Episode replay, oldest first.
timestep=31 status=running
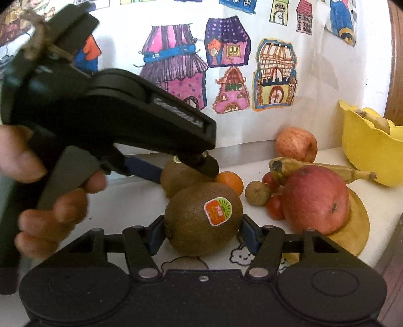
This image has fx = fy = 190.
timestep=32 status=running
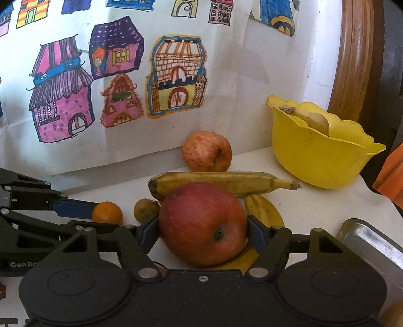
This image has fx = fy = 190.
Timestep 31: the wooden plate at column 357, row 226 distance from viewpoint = 5.2 inches
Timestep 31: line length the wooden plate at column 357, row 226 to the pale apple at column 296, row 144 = 5.4 inches
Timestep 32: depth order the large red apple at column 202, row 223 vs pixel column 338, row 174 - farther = pixel column 338, row 174
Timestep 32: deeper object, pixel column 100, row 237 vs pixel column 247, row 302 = pixel column 100, row 237
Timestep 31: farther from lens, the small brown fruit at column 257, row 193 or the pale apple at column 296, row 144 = the pale apple
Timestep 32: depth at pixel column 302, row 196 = 9.6 inches
